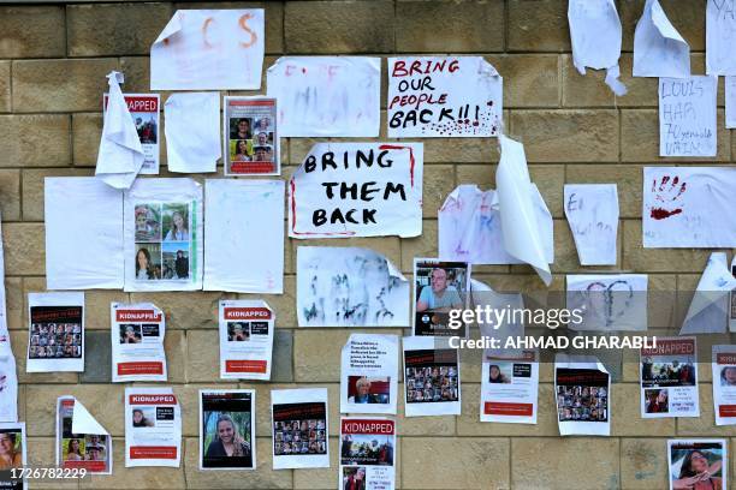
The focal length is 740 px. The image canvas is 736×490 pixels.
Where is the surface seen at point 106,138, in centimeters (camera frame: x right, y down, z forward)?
(-119, -49, 336)

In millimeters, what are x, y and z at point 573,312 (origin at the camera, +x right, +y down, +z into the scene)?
(941, 312, 3375)

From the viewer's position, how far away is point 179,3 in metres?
3.35

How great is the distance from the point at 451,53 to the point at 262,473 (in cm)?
212

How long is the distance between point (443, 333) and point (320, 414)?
26.8 inches

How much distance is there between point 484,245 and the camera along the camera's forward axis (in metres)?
3.36

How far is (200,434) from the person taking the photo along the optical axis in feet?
11.3

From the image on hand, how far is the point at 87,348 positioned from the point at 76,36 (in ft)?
4.75

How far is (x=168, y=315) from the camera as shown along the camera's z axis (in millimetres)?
3410

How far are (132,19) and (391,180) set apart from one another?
139 cm

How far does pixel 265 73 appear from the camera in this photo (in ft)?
11.0

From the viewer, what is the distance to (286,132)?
3.36m

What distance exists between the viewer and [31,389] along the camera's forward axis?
11.3 ft

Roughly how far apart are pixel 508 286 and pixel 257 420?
4.31 ft

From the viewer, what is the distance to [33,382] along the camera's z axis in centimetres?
346

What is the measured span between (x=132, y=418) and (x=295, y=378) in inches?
31.0

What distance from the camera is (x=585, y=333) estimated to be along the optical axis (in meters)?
3.39

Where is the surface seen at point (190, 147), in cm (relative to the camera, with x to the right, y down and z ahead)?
(-81, -45, 338)
